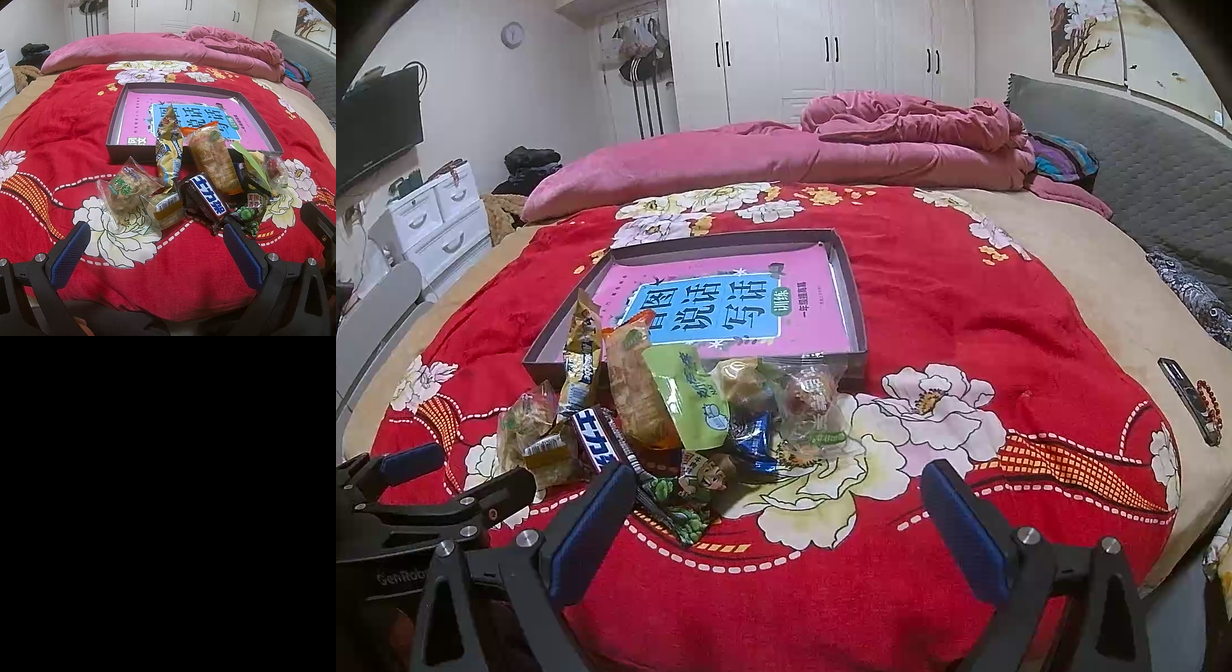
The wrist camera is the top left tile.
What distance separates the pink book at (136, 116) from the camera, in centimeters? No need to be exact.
That's 30 cm.

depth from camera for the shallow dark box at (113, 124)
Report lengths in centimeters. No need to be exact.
25 cm, roughly.

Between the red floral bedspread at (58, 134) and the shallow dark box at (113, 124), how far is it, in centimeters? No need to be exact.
About 13 cm, straight-line.

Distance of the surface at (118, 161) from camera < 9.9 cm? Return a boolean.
false

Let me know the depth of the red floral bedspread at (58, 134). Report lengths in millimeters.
Maybe 258 mm.

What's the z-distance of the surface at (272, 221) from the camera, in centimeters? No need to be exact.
The surface at (272, 221) sits about 18 cm away.

